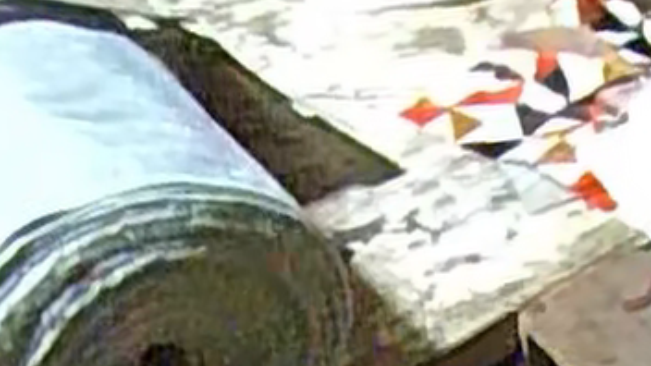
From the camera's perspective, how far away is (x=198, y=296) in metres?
0.827

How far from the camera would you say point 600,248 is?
106.9 cm

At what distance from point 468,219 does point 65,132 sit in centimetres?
35.8

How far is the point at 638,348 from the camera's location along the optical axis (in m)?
0.992

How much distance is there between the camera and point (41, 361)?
811mm

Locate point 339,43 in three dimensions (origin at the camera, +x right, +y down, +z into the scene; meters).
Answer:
(0.014, -0.135, 1.389)

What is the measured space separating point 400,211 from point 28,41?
0.342 metres

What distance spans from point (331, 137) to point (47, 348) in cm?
51.6

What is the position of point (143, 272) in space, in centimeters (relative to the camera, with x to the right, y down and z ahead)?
(-10.2, 5.1, 81.5)

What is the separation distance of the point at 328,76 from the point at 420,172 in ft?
0.807

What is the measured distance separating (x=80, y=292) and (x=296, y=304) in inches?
5.74

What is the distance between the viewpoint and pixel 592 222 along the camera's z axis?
3.624 ft

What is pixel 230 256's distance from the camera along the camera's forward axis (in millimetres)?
837

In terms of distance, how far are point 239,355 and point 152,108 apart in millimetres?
170

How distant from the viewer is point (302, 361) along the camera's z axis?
36.07 inches

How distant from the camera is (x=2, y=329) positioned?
808 millimetres

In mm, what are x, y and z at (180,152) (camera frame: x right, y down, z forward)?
(-86, -18, 871)

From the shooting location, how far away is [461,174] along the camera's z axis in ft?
3.891
